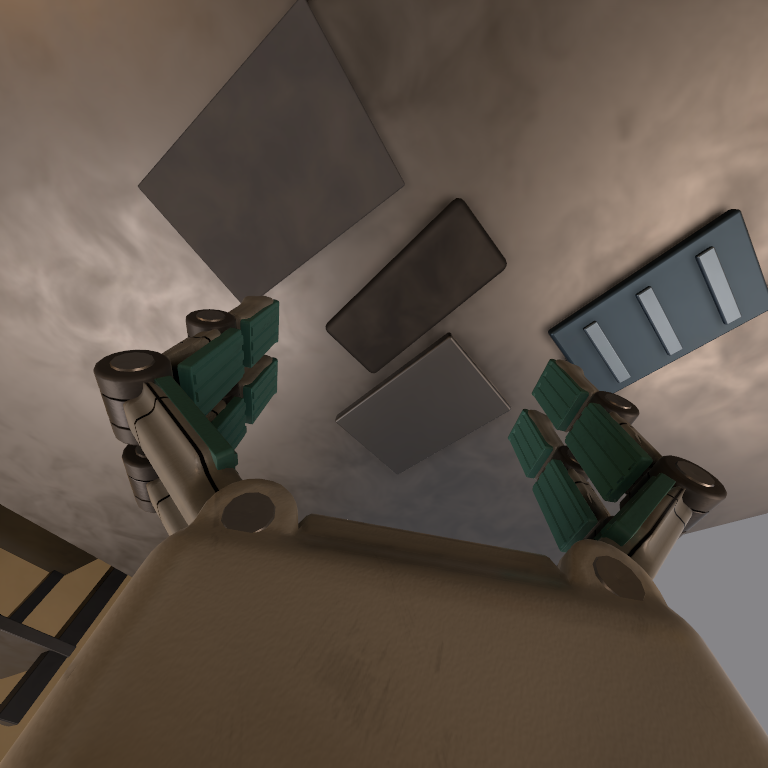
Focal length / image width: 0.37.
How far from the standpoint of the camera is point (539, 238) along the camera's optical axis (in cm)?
25.7

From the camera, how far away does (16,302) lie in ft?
1.038

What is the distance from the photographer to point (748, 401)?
0.321 metres

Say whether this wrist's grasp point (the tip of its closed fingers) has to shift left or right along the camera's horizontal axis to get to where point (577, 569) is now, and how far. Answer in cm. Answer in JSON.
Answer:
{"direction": "right", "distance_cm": 2.3}

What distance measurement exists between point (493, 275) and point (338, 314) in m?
0.139

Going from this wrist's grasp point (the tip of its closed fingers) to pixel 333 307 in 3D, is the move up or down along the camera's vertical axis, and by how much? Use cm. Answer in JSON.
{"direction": "up", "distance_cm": 6.9}

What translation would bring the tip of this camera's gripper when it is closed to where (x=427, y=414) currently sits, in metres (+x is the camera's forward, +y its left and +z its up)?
(0.191, -0.037, -0.037)

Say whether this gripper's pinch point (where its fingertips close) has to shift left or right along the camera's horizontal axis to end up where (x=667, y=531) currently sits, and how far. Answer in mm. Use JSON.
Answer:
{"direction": "right", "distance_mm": 54}

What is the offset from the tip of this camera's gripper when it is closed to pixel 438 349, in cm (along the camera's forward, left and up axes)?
(15.1, -4.2, 2.9)

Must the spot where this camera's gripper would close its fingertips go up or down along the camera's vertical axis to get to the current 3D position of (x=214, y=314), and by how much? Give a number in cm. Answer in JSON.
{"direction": "up", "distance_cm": 1.9}

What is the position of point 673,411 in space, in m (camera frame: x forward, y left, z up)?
(0.333, -0.307, -0.029)

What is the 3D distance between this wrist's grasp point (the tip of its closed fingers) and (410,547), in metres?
0.101

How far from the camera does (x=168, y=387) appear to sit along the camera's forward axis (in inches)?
2.85

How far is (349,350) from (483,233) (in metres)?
0.153

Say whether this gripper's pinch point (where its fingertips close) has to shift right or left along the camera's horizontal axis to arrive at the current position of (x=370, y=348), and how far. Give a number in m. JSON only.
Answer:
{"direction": "left", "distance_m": 0.023}

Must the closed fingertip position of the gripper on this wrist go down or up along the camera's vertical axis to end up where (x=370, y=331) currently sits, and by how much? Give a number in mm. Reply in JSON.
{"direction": "up", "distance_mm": 45}

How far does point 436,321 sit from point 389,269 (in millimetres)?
62

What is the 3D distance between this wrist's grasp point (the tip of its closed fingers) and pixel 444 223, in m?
0.159

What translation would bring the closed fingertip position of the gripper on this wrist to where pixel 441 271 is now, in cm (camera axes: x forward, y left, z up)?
(11.4, -3.8, 9.0)

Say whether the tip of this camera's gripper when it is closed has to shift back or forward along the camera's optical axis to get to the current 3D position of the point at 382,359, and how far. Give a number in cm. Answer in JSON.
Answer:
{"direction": "forward", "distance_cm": 16.0}
